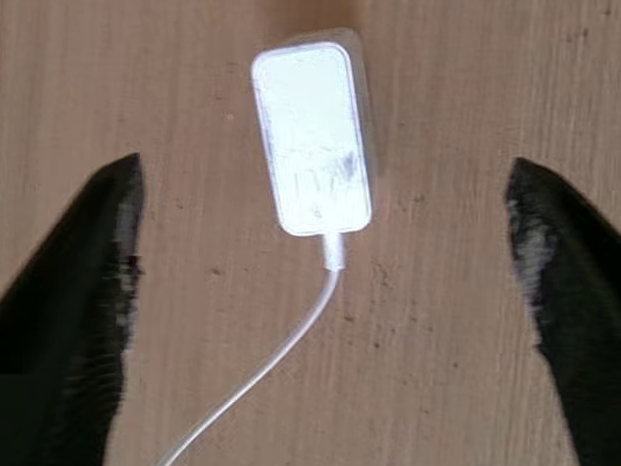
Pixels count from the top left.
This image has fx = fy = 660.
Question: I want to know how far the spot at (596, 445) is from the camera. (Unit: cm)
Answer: ~9.1 cm.

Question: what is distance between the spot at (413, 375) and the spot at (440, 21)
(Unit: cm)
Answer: ~12.5 cm.

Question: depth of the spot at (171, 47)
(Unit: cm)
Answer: ~25.3 cm.

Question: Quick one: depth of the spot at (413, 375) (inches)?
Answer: ~9.5 in.

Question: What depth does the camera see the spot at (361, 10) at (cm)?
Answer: ~23.7 cm.

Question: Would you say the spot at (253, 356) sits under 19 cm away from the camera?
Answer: No.

